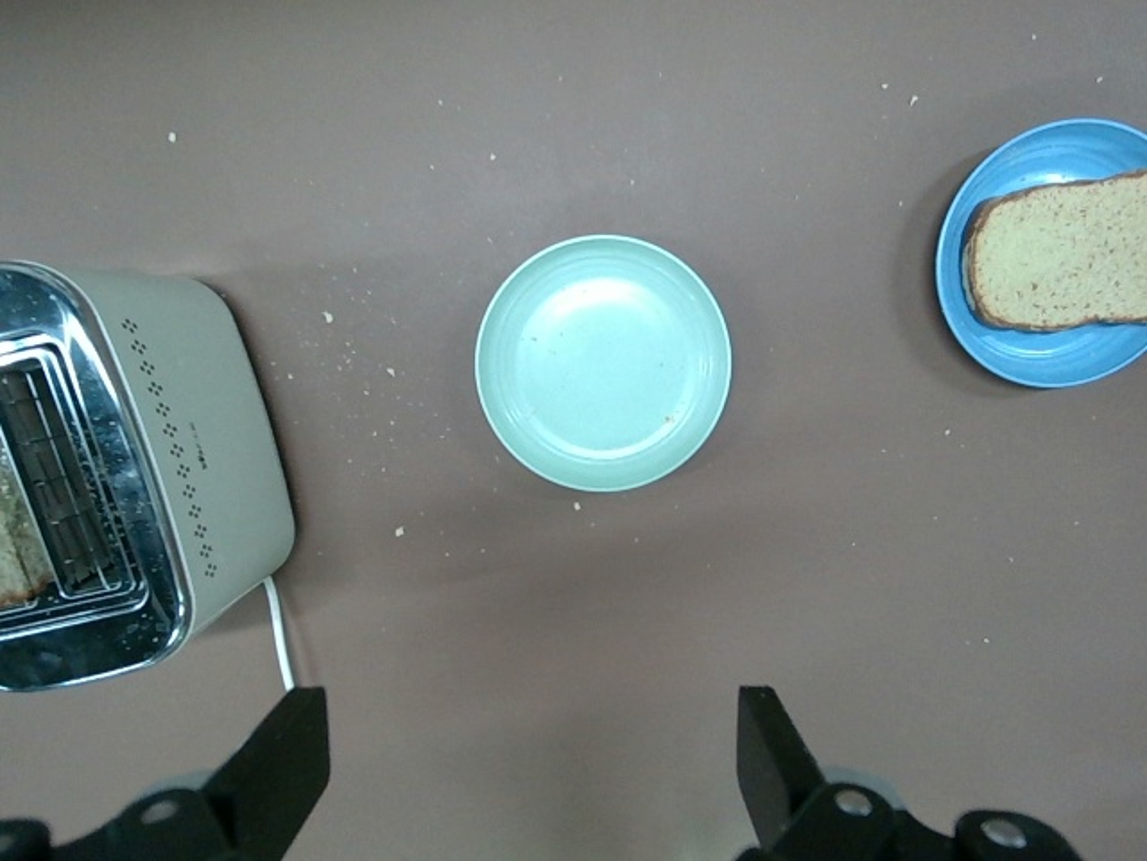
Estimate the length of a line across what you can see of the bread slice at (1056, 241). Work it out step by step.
Physical span: about 10.8 cm
Endpoints: (1051, 184), (1064, 327)
Span in pixels = sqrt((1064 - 1051)^2 + (327 - 184)^2) = 144 px
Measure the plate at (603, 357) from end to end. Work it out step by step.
Physical span: about 19.9 cm
Endpoints: (603, 235), (603, 490)
Span in pixels = 490 - 235 = 255 px
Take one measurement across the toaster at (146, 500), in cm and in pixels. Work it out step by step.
Physical span: about 24.8 cm
Endpoints: (146, 277), (146, 664)
Span in pixels = 664 - 277 = 387 px
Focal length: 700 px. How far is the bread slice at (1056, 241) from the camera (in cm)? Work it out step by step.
Distance = focal length * physical span / span in pixels = 700 * 10.8 / 144 = 52.5 cm
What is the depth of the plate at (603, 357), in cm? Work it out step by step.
Distance = focal length * physical span / span in pixels = 700 * 19.9 / 255 = 54.6 cm
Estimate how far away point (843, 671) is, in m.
0.606
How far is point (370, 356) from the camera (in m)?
0.561
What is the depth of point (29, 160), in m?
0.534
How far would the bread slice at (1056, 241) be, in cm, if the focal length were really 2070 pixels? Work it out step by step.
Distance = focal length * physical span / span in pixels = 2070 * 10.8 / 144 = 155.2 cm
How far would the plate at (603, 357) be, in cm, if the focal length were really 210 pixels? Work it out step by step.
Distance = focal length * physical span / span in pixels = 210 * 19.9 / 255 = 16.4 cm
